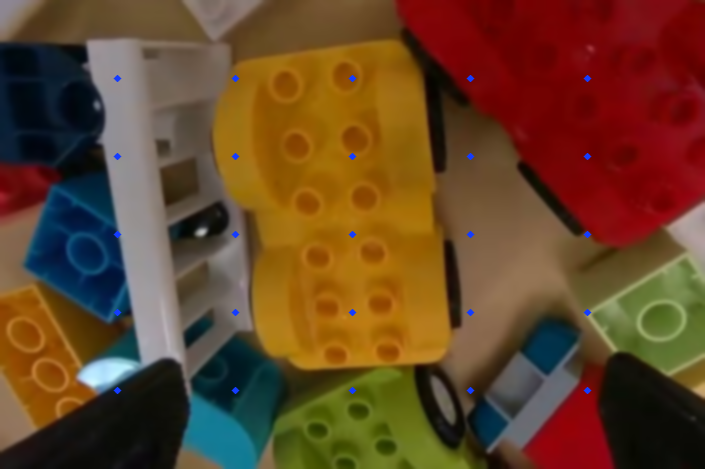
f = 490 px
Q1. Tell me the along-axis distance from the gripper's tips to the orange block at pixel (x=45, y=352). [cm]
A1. 5.7 cm.

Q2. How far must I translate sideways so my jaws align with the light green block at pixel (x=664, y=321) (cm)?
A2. Right by 7.7 cm.

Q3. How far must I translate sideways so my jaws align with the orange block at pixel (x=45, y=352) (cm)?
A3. Left by 12.0 cm.

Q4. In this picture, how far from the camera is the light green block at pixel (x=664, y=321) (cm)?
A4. 13.7 cm.

